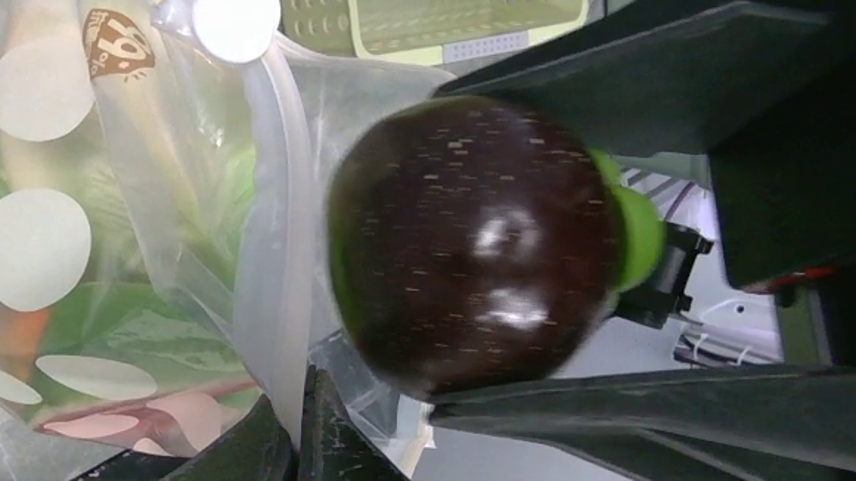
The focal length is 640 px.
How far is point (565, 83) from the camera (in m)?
0.13
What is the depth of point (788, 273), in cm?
14.3
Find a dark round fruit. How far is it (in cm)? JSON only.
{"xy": [473, 222], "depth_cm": 10.8}
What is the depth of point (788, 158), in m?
0.14
